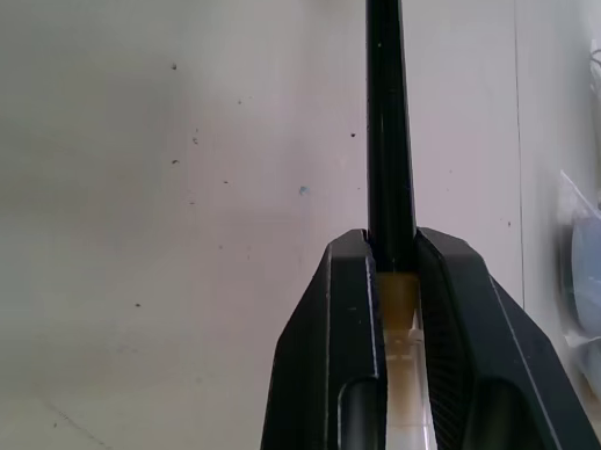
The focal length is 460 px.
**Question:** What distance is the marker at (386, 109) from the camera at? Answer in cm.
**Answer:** approximately 10.0 cm

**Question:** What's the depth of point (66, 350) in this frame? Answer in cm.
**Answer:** approximately 11.1 cm

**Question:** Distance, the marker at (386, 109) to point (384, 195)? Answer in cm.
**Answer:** approximately 2.0 cm

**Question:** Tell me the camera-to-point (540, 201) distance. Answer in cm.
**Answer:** approximately 35.2 cm

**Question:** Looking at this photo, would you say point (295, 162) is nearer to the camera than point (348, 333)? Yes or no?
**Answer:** no

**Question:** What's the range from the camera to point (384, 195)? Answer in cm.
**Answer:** approximately 9.5 cm

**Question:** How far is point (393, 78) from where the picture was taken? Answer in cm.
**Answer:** approximately 10.3 cm

